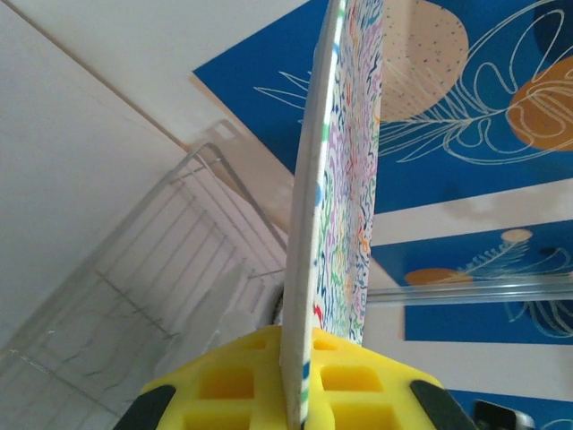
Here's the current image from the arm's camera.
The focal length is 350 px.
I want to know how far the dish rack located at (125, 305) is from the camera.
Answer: 45.7 cm
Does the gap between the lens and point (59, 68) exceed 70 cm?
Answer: no
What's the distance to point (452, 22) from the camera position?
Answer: 36.2 cm
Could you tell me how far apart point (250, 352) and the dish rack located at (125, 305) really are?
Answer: 44.0 cm
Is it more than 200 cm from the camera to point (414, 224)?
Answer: no
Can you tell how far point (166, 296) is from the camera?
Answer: 50.3 cm
